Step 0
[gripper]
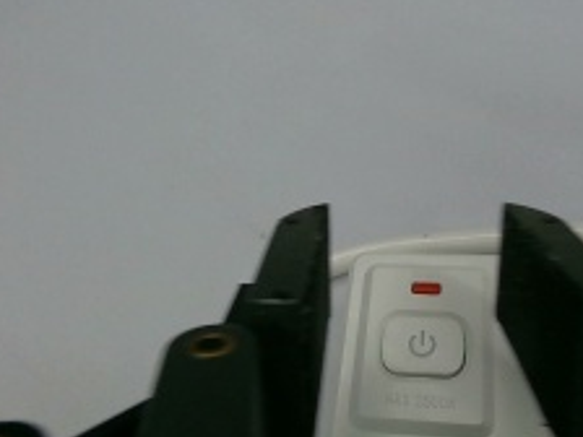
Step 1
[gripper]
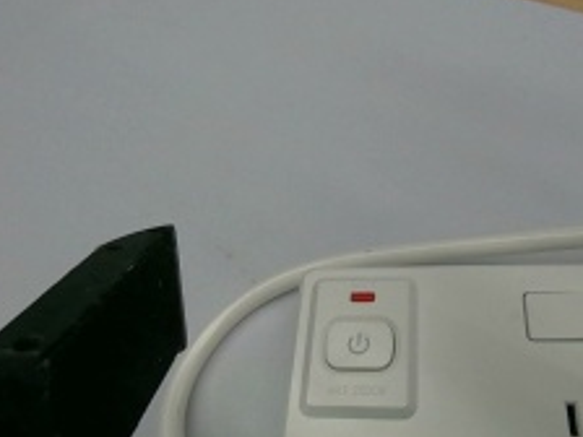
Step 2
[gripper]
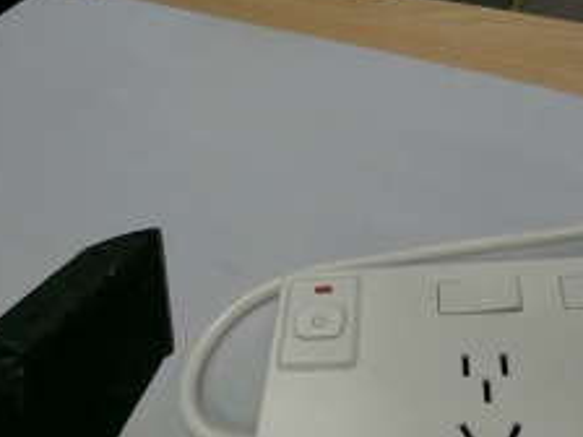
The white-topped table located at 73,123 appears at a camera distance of 15.0 in.
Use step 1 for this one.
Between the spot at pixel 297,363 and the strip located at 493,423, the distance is 2.0 in.
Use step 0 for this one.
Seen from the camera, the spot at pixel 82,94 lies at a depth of 9.2 in.
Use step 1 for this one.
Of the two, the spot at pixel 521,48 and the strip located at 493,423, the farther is the spot at pixel 521,48.
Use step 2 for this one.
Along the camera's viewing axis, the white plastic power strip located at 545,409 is 6.5 in out.
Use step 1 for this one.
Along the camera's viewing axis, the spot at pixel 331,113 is 9.1 in out.
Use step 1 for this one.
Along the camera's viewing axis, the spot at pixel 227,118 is 9.6 in out.
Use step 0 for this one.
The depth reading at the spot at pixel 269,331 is 3.0 in.
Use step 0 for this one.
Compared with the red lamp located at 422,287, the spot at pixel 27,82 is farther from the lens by 4.8 in.
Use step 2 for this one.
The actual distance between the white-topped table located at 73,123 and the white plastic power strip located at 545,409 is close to 12.9 in.
